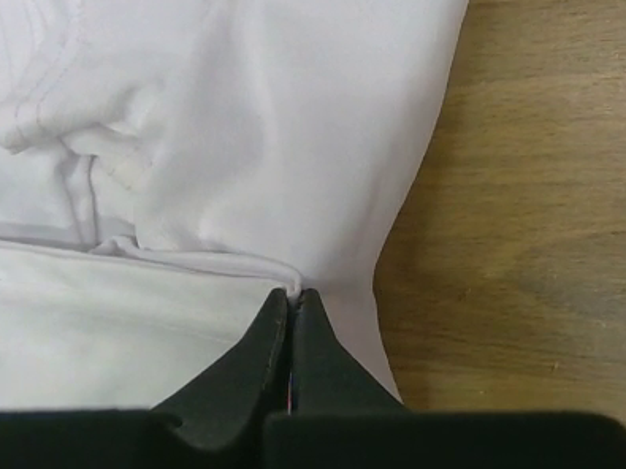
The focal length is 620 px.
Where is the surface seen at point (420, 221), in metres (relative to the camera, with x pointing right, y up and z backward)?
(0.032, 0.004, -0.185)

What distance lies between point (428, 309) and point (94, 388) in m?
0.114

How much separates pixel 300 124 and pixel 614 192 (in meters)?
0.088

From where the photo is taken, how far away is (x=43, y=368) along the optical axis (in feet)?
0.700

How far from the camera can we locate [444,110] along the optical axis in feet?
0.583

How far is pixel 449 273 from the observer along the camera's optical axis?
18.4 centimetres

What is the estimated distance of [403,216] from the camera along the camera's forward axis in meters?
0.186

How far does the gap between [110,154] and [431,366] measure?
0.399ft

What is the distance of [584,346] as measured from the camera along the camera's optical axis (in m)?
0.176

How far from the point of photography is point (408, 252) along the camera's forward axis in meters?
0.187

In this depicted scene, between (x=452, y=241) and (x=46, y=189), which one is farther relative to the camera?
(x=46, y=189)

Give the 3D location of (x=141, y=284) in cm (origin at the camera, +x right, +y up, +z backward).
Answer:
(-5.3, -1.5, -19.3)

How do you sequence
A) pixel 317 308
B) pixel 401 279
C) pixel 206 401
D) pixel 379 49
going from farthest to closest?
pixel 401 279
pixel 379 49
pixel 317 308
pixel 206 401

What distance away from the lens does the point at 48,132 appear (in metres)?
0.199

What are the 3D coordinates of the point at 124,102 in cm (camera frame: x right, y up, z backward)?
(-5.9, 4.1, -19.4)

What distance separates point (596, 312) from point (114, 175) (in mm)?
152

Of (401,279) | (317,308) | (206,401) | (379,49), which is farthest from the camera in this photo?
(401,279)

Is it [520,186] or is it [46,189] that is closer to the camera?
[520,186]

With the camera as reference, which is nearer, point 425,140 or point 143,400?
point 425,140

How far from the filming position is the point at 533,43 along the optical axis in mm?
168

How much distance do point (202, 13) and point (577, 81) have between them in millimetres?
109

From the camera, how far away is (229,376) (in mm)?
94

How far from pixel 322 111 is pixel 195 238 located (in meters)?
0.055
